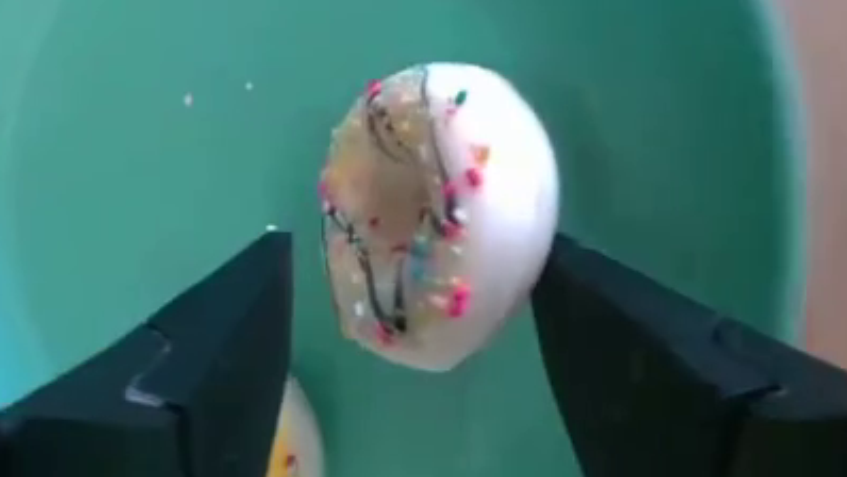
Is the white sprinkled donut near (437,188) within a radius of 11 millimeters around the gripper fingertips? no
